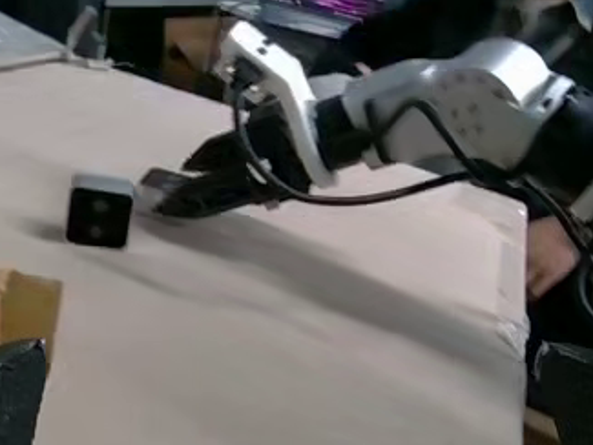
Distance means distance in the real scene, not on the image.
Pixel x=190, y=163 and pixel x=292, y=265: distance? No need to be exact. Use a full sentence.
A string stretched from pixel x=190, y=163 to pixel x=292, y=265 would measure 97 millimeters.
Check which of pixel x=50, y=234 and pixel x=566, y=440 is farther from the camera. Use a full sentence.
Comparing pixel x=566, y=440 and pixel x=50, y=234, the more distant object is pixel x=50, y=234.
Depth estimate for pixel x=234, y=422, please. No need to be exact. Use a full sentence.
By my estimate, pixel x=234, y=422 is 325 millimeters from the camera.
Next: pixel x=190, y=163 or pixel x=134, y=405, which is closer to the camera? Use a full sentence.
Of pixel x=190, y=163 and pixel x=134, y=405, the camera is closer to pixel x=134, y=405.
